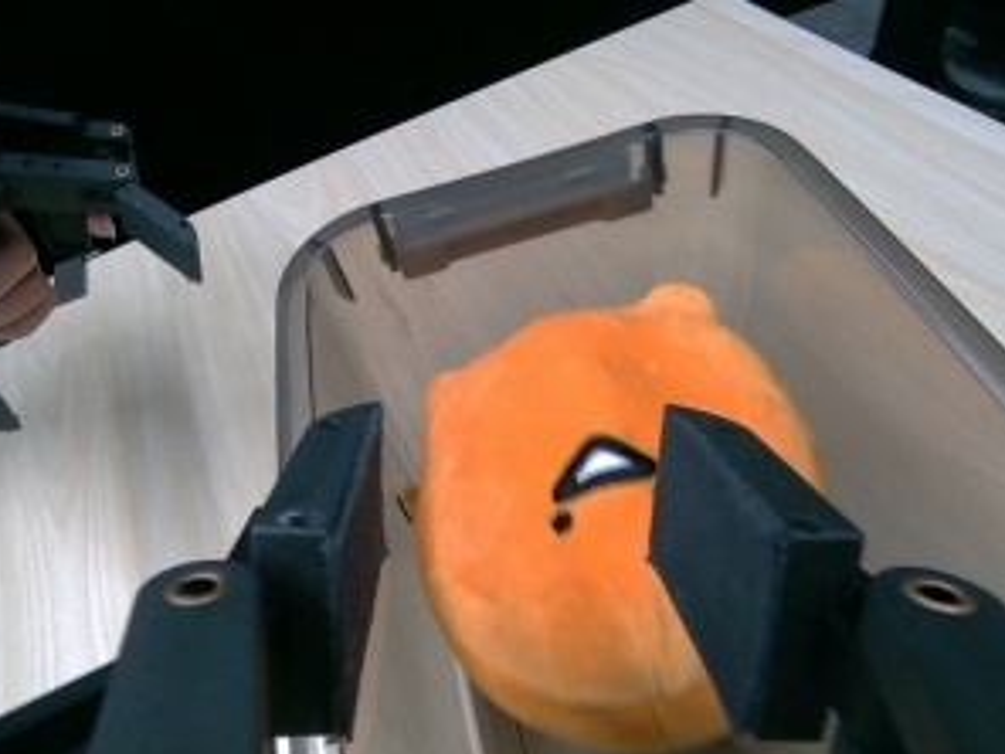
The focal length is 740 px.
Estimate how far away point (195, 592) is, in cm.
6.7
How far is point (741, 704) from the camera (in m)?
0.079
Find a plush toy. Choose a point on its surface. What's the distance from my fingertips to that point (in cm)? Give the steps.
Where the fingertips would meet: pixel (506, 464), depth ~ 11.2 cm
Plush toy: pixel (578, 562), depth ~ 17.6 cm
Ahead = object depth - fingertip depth = 17.6 - 11.2 = 6.4 cm
Right of the fingertips ~ 2.3 cm
Down from the fingertips ~ 2.8 cm
Distance = sqrt(ahead**2 + right**2 + down**2) = sqrt(6.4**2 + 2.3**2 + 2.8**2) = 7.4 cm
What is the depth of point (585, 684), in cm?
17.5
